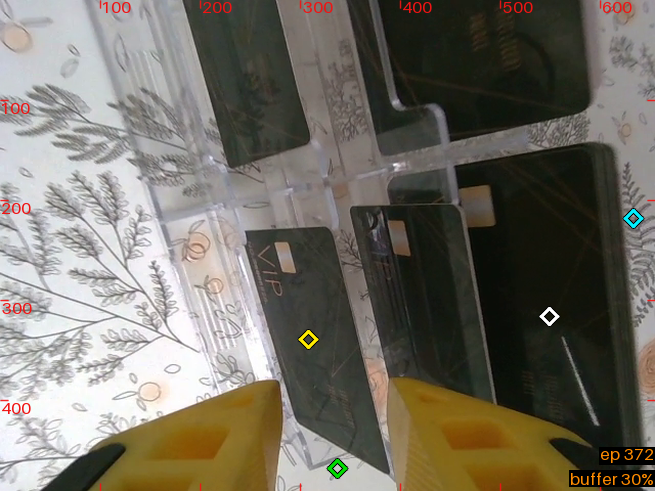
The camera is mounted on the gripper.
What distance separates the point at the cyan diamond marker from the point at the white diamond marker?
7.7 inches.

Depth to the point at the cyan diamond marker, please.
9.6 inches.

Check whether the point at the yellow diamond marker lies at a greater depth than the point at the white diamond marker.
Yep.

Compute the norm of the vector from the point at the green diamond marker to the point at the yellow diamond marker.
4.2 inches.

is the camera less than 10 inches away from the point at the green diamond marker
Yep.

